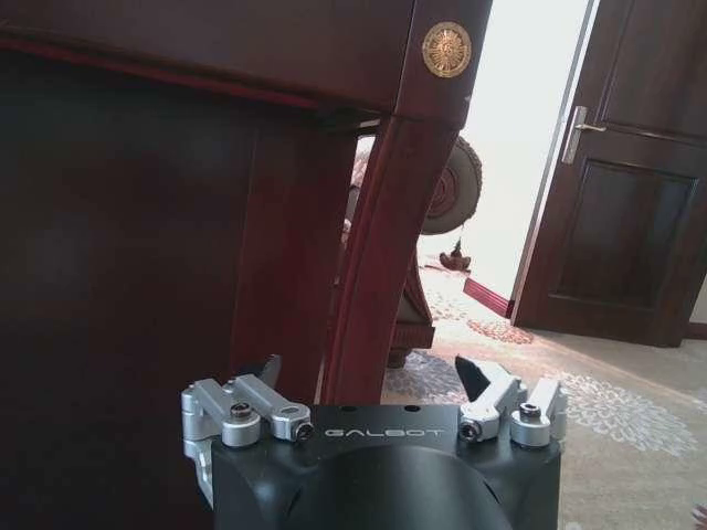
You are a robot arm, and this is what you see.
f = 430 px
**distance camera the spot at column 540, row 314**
Close to 2.03 m.

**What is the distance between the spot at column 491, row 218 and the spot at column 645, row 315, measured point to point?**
Looks like 0.88 m.

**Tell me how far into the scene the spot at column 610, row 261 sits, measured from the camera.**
1.99 m from the camera.

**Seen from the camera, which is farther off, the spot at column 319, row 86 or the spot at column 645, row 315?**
It would be the spot at column 645, row 315.

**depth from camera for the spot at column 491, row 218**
Close to 2.38 m.

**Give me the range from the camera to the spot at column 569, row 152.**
Its depth is about 1.86 m.

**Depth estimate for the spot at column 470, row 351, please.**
Maybe 1.64 m.

